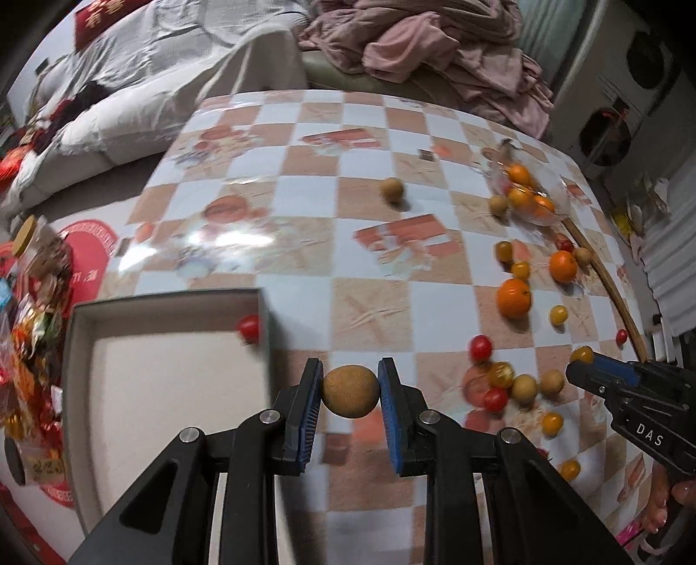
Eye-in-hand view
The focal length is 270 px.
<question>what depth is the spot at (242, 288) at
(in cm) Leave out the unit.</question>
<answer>17.8</answer>
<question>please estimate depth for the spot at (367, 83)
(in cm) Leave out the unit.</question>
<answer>64.9</answer>
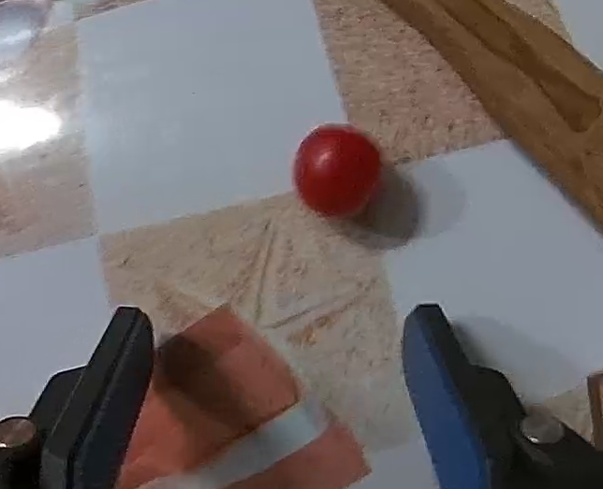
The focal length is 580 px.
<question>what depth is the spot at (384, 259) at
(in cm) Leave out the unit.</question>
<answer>13.2</answer>
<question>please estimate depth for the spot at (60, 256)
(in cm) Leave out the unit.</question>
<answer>13.6</answer>
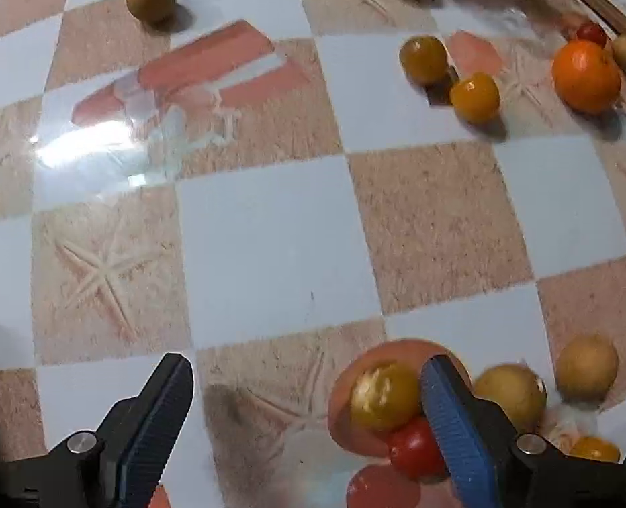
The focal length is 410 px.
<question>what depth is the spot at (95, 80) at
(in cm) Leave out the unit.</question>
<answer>16.1</answer>
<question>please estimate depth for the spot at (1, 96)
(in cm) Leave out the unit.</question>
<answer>15.8</answer>
